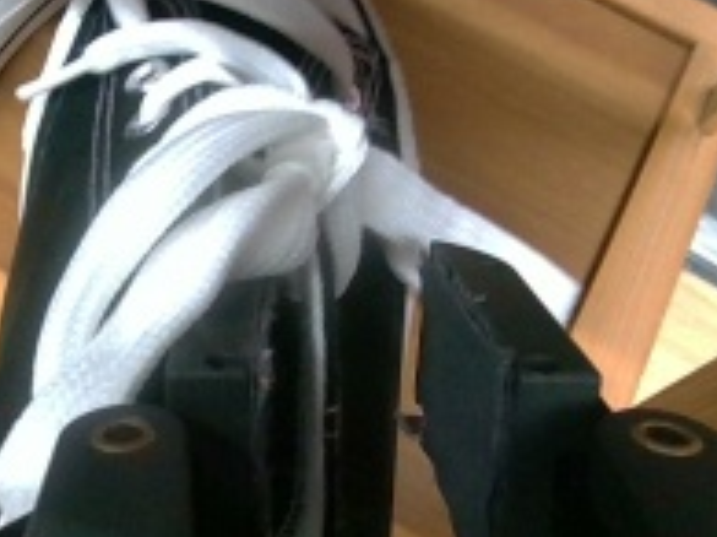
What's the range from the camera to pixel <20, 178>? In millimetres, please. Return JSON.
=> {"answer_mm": 193}
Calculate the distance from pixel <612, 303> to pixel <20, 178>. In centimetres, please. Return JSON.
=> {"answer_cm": 15.3}
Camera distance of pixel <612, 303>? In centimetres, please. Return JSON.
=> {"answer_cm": 21.2}
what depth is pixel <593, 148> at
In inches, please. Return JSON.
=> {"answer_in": 9.5}
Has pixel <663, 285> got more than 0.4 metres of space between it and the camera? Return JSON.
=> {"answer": false}
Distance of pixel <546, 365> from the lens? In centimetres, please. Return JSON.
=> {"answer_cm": 7.8}
